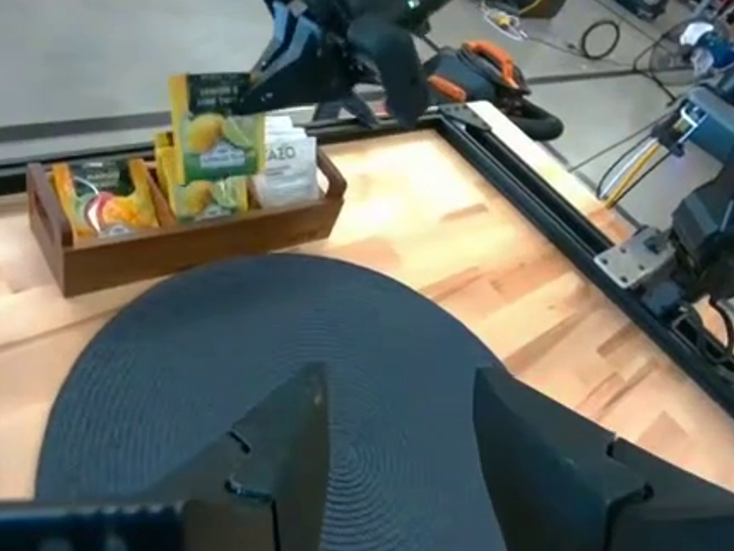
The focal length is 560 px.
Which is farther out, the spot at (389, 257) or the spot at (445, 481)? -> The spot at (389, 257)
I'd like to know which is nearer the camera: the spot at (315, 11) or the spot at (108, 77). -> The spot at (315, 11)
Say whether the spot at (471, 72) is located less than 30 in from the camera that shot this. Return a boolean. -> False
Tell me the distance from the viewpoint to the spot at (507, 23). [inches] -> About 151.9 in
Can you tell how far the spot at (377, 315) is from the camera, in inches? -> About 19.3 in
